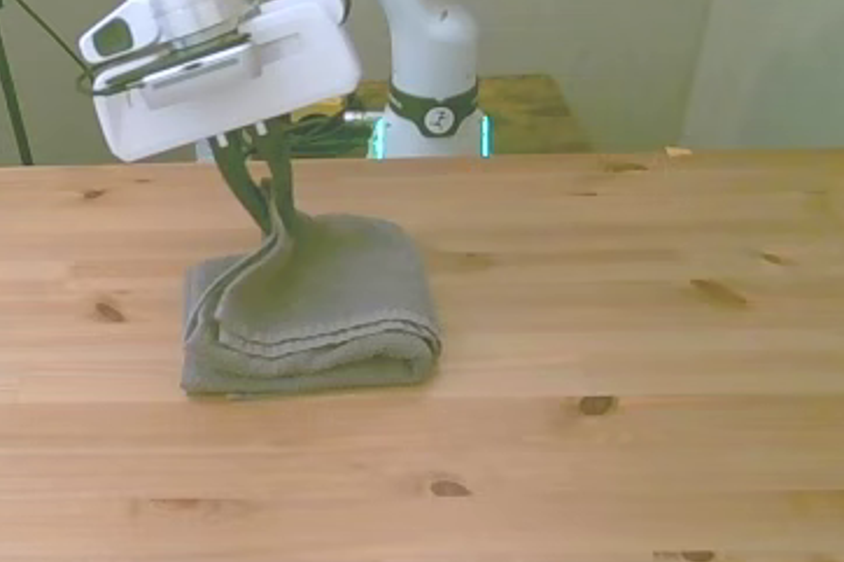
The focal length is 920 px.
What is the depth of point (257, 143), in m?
0.705
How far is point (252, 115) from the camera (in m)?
0.691
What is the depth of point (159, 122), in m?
0.699
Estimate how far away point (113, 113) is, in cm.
69.8
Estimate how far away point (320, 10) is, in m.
0.655
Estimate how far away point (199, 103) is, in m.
0.690
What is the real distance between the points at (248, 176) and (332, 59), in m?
0.120
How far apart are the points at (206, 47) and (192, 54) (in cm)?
1.2
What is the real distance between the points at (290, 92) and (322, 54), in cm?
3.7
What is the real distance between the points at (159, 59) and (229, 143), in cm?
8.3
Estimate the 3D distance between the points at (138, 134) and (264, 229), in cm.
12.3
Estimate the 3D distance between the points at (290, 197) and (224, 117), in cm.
8.3
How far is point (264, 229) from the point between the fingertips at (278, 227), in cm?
1.5
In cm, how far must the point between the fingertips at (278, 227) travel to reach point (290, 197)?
3.1
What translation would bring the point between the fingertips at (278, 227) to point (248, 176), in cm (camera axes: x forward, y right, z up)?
-1.5, -2.4, 4.0
